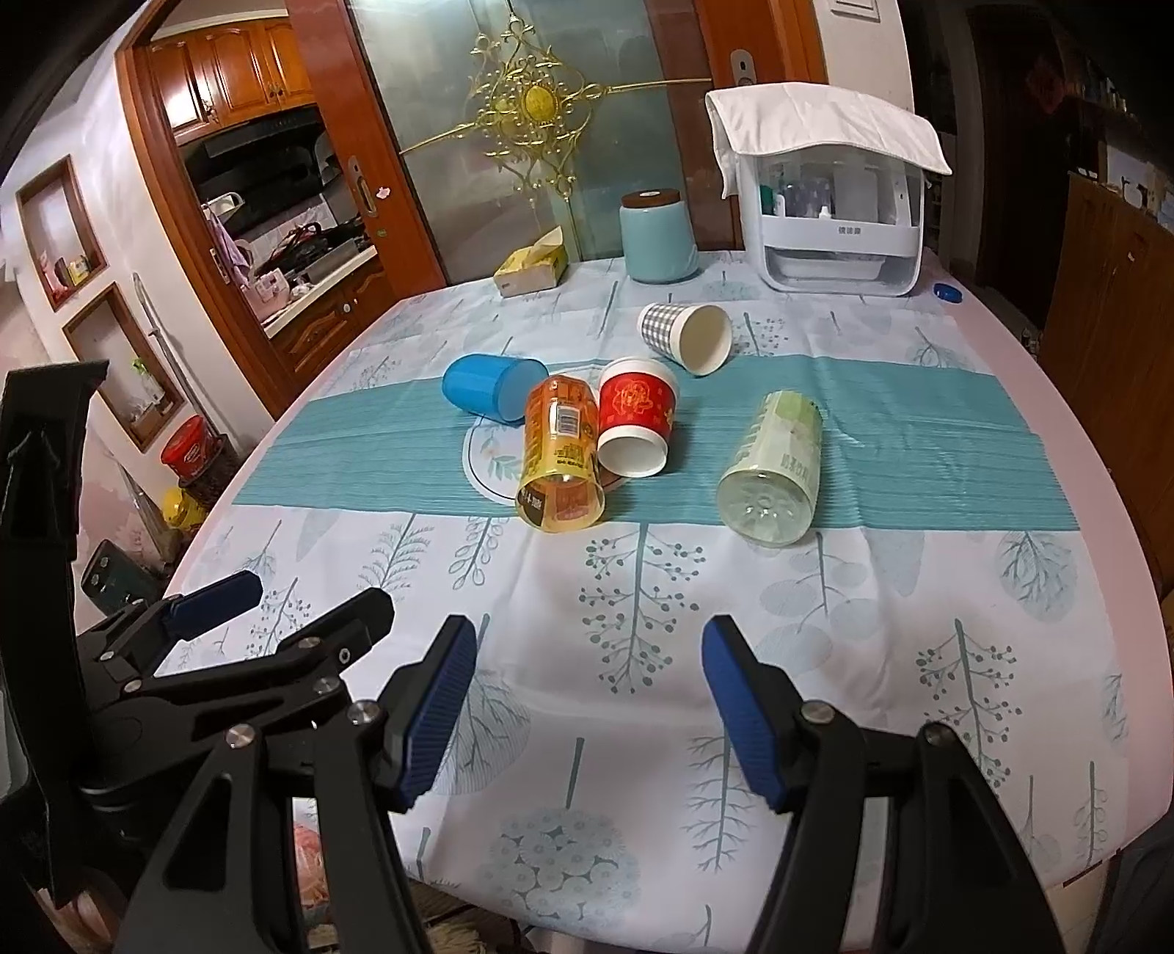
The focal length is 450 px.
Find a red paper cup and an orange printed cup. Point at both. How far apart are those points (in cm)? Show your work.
Red paper cup: at (637, 415), depth: about 32.6 cm
Orange printed cup: at (560, 452), depth: about 30.8 cm
Offset across the image: about 6.3 cm
Depth offset = 32.6 - 30.8 = 1.8 cm
Distance = sqrt(offset across the image^2 + depth offset^2) = sqrt(6.3^2 + 1.8^2) = 6.6 cm
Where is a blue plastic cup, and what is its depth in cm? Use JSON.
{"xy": [489, 387], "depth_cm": 40.4}
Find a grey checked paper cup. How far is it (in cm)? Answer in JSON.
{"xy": [687, 335], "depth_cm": 40.3}
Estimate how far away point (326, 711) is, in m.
0.085
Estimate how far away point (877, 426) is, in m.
0.337
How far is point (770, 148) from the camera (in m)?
0.355
